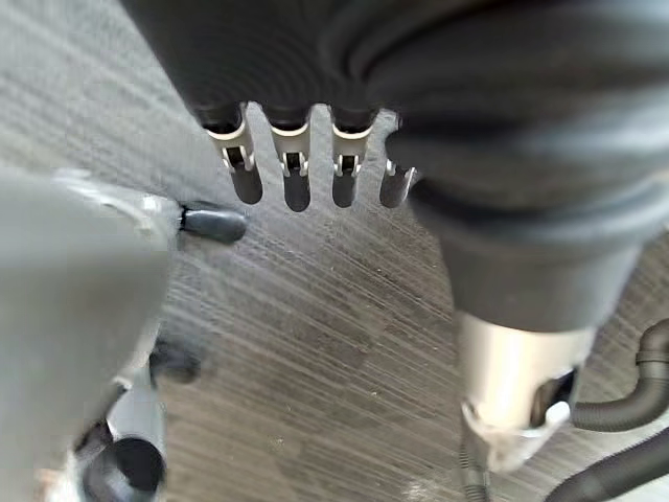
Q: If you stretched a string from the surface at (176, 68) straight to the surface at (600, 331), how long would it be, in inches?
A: 37.6
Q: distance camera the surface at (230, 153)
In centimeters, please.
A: 14.2
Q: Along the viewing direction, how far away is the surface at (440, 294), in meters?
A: 0.699
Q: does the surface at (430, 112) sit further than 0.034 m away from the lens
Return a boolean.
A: True
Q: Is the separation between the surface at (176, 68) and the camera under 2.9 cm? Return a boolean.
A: False
